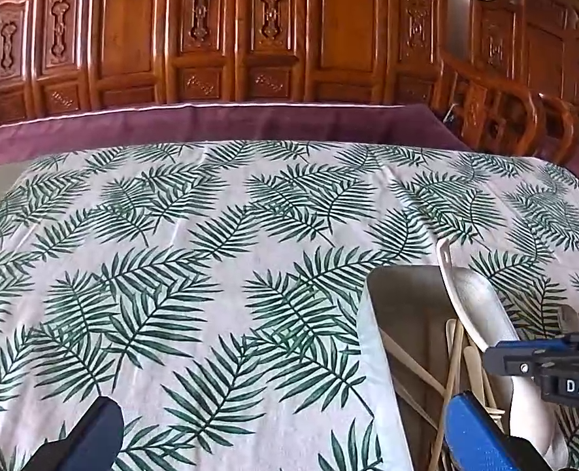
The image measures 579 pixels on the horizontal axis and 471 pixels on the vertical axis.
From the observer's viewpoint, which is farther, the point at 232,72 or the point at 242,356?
the point at 232,72

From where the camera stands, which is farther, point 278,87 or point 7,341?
point 278,87

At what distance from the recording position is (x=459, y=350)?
1.056ft

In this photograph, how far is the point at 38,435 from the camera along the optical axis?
0.765 ft

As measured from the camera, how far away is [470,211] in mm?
535

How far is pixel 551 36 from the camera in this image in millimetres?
1190

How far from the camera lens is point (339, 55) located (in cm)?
120.6

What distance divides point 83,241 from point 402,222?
1.280 ft

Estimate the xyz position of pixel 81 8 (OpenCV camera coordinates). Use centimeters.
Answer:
(-67.2, -77.3, 104.9)

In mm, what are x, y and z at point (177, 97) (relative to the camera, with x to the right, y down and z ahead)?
(-356, -451, 1214)

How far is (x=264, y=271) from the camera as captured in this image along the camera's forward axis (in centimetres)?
40.4

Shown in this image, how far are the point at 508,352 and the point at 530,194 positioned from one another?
0.513 metres

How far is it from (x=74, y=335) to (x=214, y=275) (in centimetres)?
14.9

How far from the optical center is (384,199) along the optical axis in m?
0.537

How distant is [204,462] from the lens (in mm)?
238

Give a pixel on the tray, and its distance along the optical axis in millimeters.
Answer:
(378, 343), 274 millimeters

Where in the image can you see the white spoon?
(471, 297)

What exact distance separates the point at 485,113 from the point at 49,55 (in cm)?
136.3
